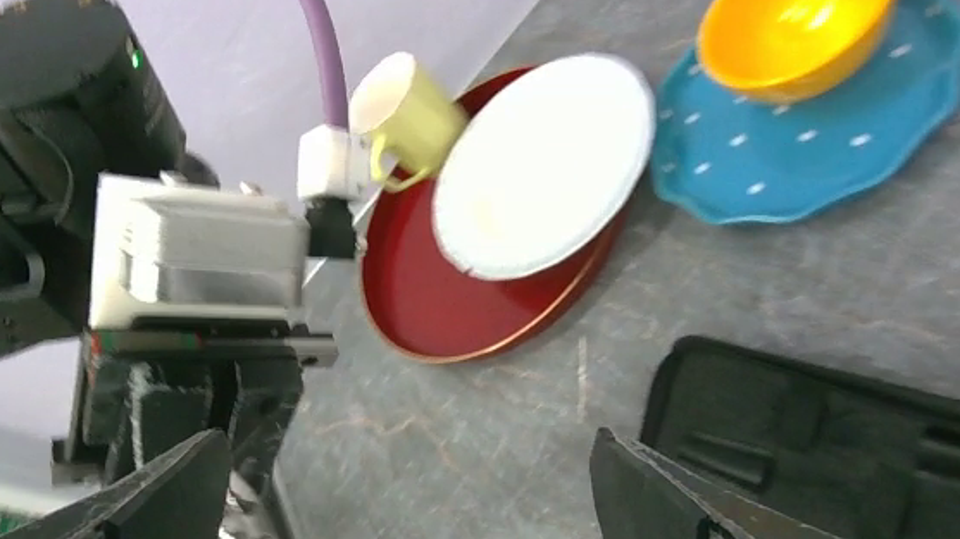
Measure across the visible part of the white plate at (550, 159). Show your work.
Actual span ≈ 20.8 cm
Opposite edges: (450, 260), (638, 72)
Apparent span = sqrt((638 - 450)^2 + (260 - 72)^2) = 266 px
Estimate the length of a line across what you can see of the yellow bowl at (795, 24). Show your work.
Actual span ≈ 11.2 cm
Opposite edges: (702, 21), (888, 21)
Apparent span = 888 - 702 = 186 px
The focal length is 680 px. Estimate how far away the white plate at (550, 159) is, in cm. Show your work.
Distance = focal length * actual span / apparent span = 680 * 20.8 / 266 = 53.2 cm
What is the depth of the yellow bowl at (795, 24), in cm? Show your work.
Distance = focal length * actual span / apparent span = 680 * 11.2 / 186 = 40.9 cm
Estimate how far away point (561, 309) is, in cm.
53.2
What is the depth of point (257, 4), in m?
0.68
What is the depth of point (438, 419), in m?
0.60
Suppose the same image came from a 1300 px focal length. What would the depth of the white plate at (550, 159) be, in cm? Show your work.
Distance = focal length * actual span / apparent span = 1300 * 20.8 / 266 = 101.7 cm
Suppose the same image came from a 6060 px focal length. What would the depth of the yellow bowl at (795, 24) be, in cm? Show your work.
Distance = focal length * actual span / apparent span = 6060 * 11.2 / 186 = 364.9 cm
